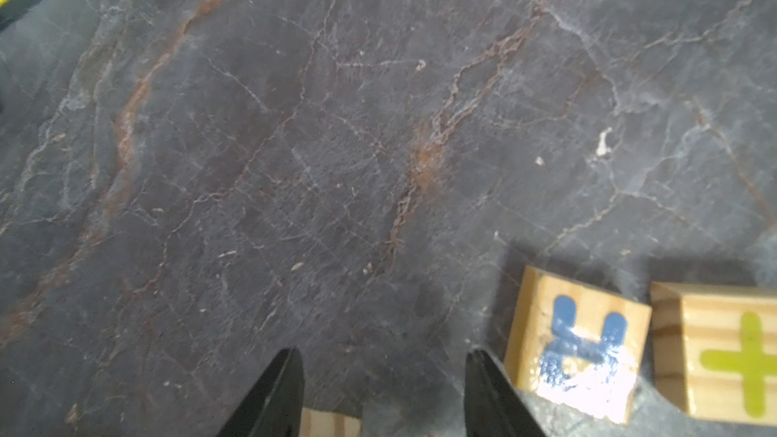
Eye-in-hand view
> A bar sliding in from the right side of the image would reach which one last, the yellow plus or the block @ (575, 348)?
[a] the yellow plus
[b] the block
b
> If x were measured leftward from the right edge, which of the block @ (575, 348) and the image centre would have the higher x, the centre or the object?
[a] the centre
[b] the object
a
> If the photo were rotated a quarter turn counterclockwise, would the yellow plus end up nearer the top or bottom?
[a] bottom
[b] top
b
